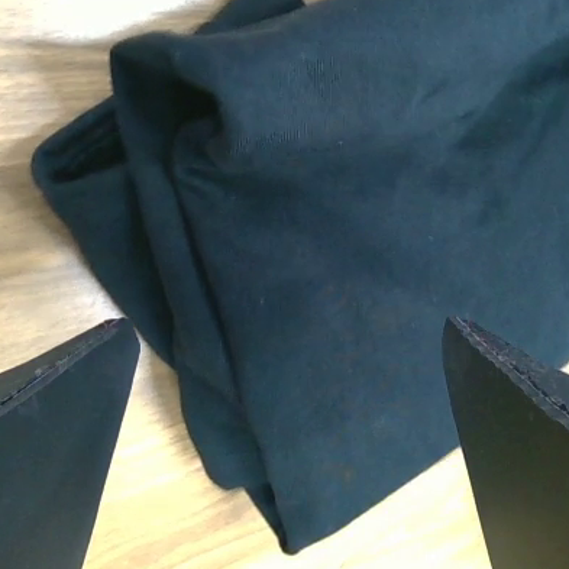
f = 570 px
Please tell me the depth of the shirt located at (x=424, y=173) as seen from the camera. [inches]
The camera is 8.3 in from the shirt.
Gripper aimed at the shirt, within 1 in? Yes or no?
no
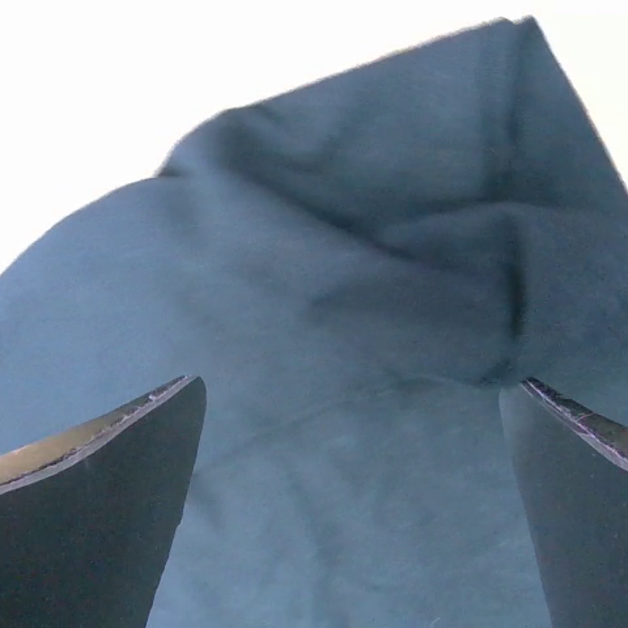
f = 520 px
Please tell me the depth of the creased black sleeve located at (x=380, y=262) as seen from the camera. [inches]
The camera is 7.3 in from the creased black sleeve located at (x=380, y=262).
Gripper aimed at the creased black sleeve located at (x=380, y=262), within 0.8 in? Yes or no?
yes
